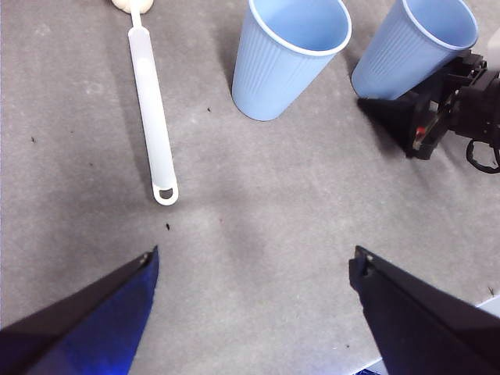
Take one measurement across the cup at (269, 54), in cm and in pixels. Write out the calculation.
Actual size ≈ 7.3 cm
Opposite edges: (239, 50), (326, 64)
Size in the image = √((326 - 239)² + (64 - 50)²) = 88 px
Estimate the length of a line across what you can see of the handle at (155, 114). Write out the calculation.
Actual size ≈ 1.8 cm
Opposite edges: (142, 117), (164, 113)
Size in the image = √((164 - 142)² + (117 - 113)²) = 22 px
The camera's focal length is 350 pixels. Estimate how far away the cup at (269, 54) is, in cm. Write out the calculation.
Depth = focal length × actual size / size in the image = 350 × 7.3 / 88 = 29.0 cm
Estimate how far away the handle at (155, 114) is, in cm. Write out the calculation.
Depth = focal length × actual size / size in the image = 350 × 1.8 / 22 = 28.6 cm
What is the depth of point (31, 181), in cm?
26.5
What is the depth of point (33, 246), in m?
0.249
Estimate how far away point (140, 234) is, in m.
0.274
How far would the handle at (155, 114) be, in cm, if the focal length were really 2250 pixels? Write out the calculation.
Depth = focal length × actual size / size in the image = 2250 × 1.8 / 22 = 184.1 cm
